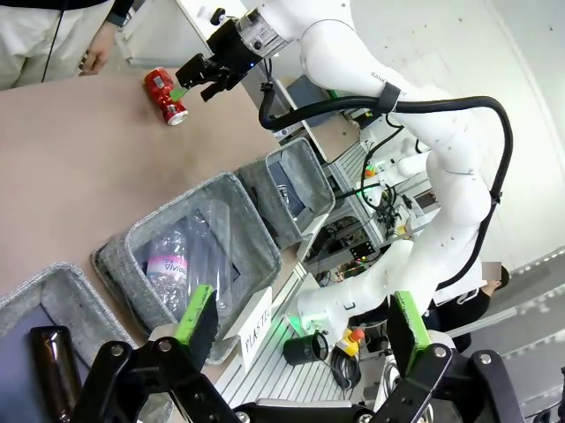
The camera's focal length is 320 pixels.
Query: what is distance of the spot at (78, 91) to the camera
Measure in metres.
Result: 0.476 m
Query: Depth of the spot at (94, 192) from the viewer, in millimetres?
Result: 449 mm
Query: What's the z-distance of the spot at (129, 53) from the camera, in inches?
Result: 81.0 in
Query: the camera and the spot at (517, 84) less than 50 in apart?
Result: No
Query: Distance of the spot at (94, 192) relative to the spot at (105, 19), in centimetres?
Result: 48.9 cm
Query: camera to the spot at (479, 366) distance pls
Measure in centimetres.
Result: 8.3 cm
